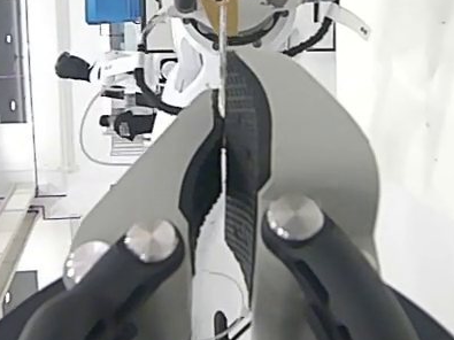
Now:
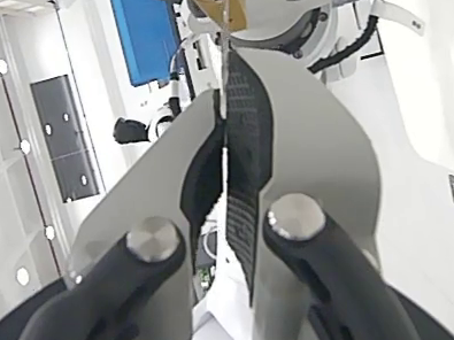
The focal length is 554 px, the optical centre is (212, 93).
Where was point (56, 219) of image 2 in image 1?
out of view
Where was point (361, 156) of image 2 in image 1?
on the gripper
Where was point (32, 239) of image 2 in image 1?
out of view
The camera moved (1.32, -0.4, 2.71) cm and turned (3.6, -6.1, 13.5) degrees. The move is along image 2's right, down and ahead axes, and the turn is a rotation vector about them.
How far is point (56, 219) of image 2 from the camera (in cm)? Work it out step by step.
Match in image 1: out of view, so can't triangulate
Depth by eye ≈ 661.1 cm
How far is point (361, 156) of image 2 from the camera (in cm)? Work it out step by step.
Match in image 1: it moves with the camera, so can't triangulate
Depth by eye ≈ 10.2 cm
